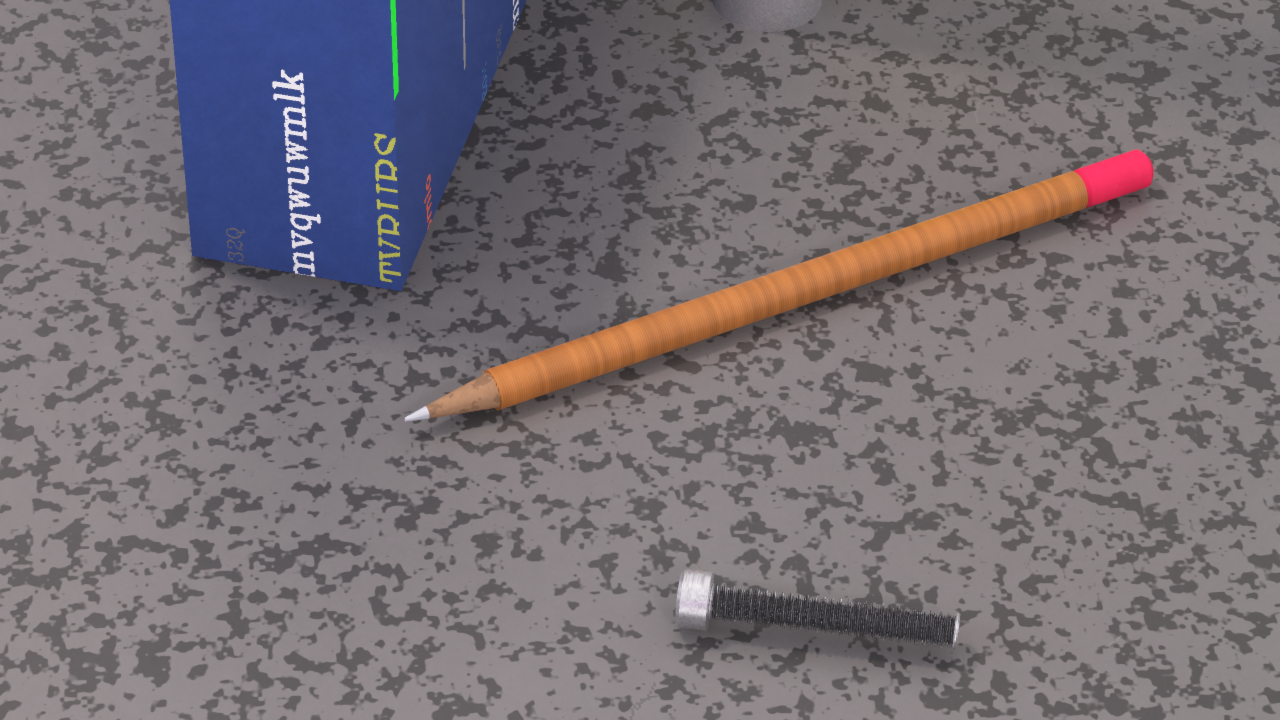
the spot at pixel x=897, y=476 depth (from camera): 23.7 in
depth to the spot at pixel x=945, y=7: 27.4 in
the pen near x=794, y=286 to the bolt near x=800, y=612 straight line: 3.0 in
the bolt near x=800, y=612 camera depth: 22.5 in
the spot at pixel x=105, y=272 camera range: 25.1 in
